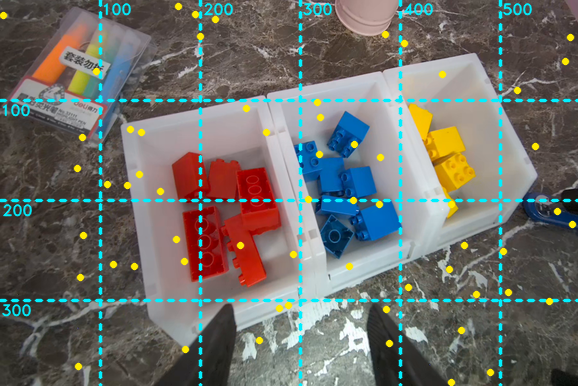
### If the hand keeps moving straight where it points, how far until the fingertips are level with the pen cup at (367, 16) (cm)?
31.4

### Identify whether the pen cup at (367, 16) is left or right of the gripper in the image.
right

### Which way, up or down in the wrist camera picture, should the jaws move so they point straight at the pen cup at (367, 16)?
up

